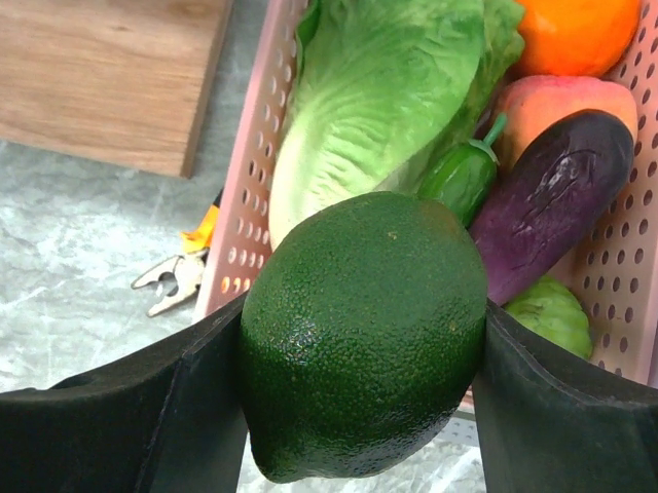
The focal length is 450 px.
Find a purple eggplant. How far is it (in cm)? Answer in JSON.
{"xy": [545, 205], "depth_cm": 19.2}
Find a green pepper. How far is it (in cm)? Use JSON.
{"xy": [460, 177], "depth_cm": 20.7}
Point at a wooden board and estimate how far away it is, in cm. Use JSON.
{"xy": [75, 77], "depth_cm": 30.3}
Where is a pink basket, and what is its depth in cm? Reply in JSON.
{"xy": [612, 271], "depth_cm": 24.1}
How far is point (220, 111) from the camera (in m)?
0.310
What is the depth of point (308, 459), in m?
0.104
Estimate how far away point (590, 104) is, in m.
0.217
